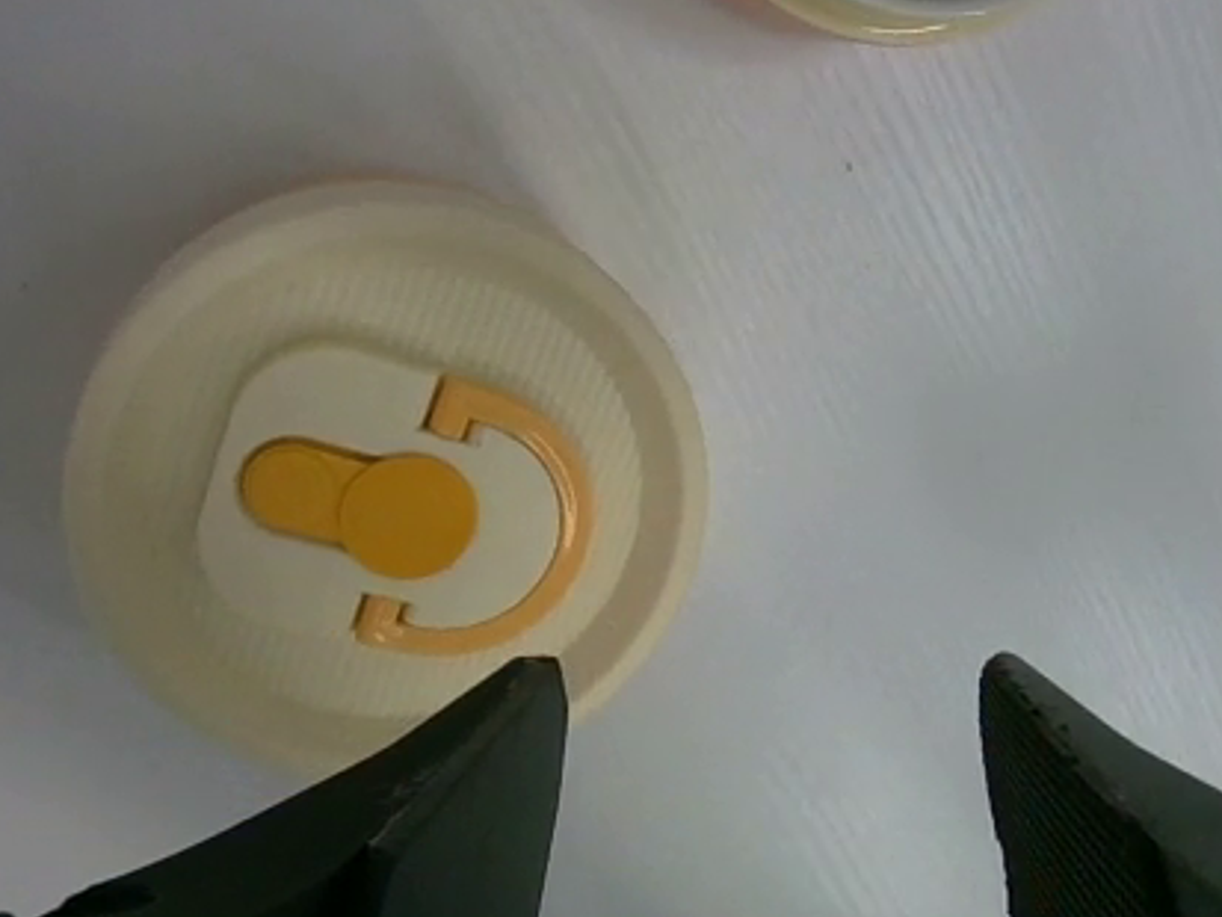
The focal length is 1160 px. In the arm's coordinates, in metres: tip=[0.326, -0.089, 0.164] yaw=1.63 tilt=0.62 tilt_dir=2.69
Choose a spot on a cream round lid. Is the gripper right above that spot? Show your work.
Cream round lid: at (389, 454)
Going straight down, the gripper lands at: (617, 493)
Offset right in the picture ≈ -0.042 m
Offset up in the picture ≈ 0.013 m
Picture right, in the arm's axes = (cos(yaw), sin(yaw)) = (cos(1.63), sin(1.63)) = (-0.059, 0.998)
Picture up, in the arm's axes = (-sin(yaw), cos(yaw)) = (-0.998, -0.059)
Move = offset right × picture right + offset up × picture up = -0.042 × (-0.059, 0.998) + 0.013 × (-0.998, -0.059) = (-0.010, -0.043) m
New position = tip + move = (0.326, -0.089) + (-0.010, -0.043) = (0.316, -0.132) m
Distance to move = √((-0.010)² + (-0.043)²) = 0.044 m
Lined up (within 0.02 m)? 0.044 ≥ 0.02, so no
